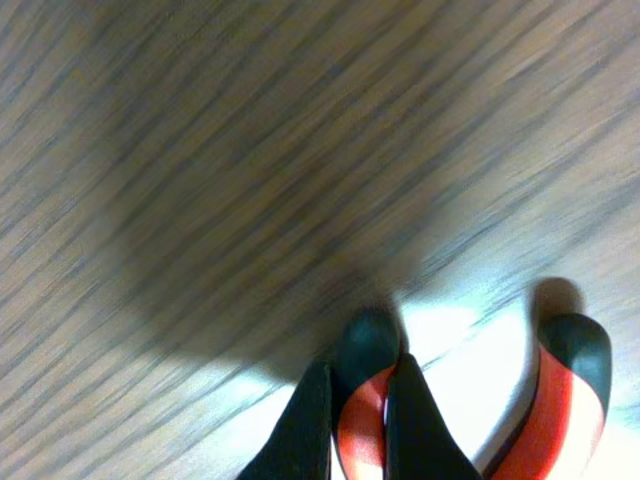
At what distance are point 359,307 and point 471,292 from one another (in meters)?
0.023

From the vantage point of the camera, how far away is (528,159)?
8.0cm

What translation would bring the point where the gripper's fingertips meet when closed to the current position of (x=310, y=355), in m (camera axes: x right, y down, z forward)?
(-0.004, -0.009, 0.001)

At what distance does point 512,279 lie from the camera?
0.088 m

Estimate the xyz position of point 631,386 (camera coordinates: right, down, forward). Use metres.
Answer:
(0.070, 0.033, 0.094)

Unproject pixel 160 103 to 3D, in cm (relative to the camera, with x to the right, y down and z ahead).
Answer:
(-2.9, -2.5, 8.0)

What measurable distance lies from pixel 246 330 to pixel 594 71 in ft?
0.275

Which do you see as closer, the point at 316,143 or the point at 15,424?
the point at 316,143

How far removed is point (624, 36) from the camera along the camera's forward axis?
72 millimetres

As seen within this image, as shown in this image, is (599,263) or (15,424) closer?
(599,263)

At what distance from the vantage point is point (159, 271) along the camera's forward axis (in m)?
0.092

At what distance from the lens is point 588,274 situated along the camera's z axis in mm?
86

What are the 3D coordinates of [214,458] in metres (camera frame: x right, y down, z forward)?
(-0.026, 0.054, 0.107)

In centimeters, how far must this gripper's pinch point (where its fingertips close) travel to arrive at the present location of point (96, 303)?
5.5

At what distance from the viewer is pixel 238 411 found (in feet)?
0.336

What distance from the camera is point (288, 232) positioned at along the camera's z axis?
0.087m

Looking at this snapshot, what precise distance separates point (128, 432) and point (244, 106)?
83 millimetres

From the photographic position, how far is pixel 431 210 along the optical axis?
8.4 centimetres

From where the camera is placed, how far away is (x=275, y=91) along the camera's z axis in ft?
0.258

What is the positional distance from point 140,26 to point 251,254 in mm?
46

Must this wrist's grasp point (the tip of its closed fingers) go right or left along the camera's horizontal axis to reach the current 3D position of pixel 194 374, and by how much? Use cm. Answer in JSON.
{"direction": "left", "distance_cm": 3.1}

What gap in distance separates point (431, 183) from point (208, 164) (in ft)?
0.141

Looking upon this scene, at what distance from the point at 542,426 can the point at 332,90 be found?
3.15 inches

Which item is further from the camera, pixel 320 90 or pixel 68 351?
pixel 68 351
